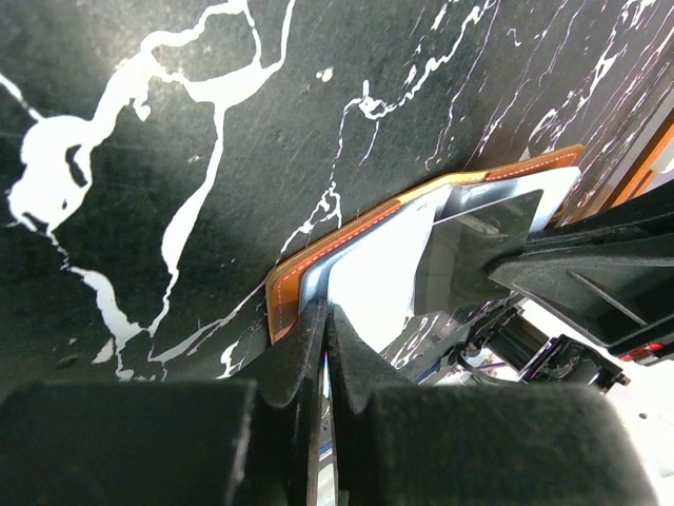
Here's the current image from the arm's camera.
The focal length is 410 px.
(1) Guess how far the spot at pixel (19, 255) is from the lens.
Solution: ~7.0 centimetres
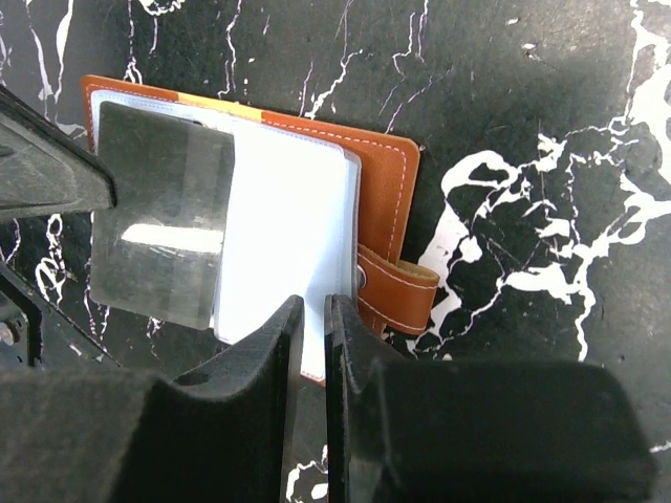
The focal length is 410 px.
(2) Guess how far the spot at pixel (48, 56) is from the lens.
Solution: ~19.5 centimetres
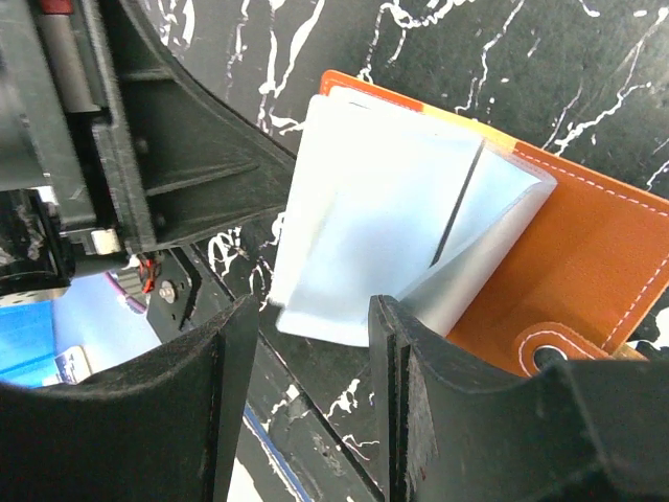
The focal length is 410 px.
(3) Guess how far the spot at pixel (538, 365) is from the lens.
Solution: ~14.8 centimetres
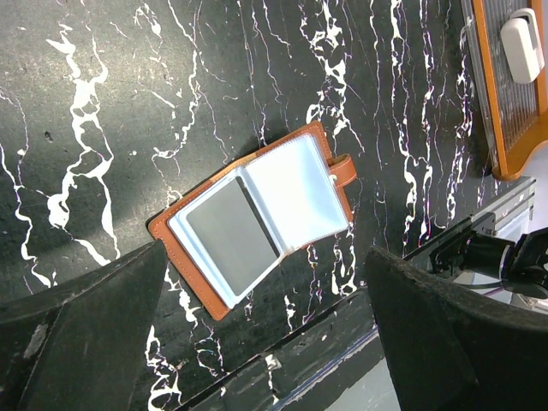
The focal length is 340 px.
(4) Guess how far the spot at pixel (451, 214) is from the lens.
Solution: ~50.4 centimetres
